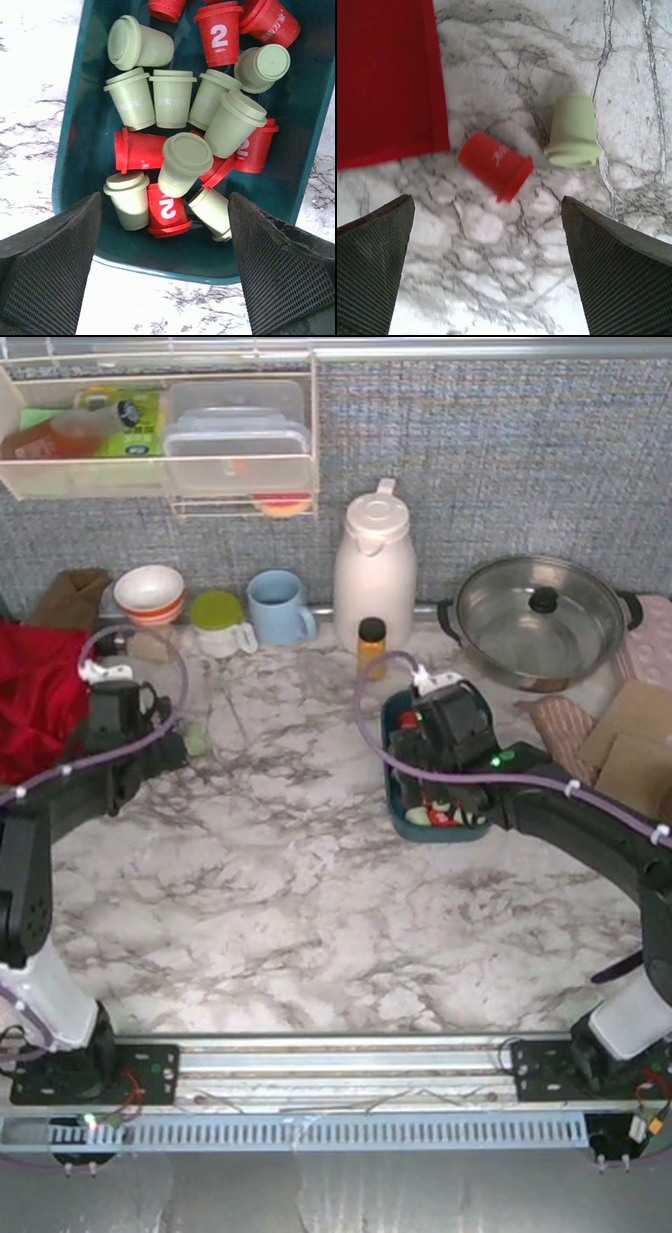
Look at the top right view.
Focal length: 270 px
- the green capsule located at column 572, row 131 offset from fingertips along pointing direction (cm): 4
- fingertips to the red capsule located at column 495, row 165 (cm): 3
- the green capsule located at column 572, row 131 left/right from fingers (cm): right: 6
